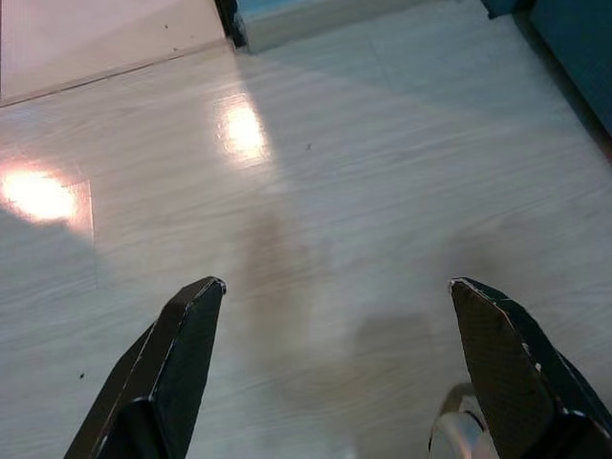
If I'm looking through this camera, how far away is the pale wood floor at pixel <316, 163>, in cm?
Approx. 60cm
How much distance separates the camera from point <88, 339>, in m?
Approx. 0.52m
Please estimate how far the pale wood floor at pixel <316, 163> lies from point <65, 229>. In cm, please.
Approx. 40cm
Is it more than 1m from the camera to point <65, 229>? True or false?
False
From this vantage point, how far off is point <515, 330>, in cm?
Approx. 8cm
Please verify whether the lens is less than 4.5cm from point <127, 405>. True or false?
False
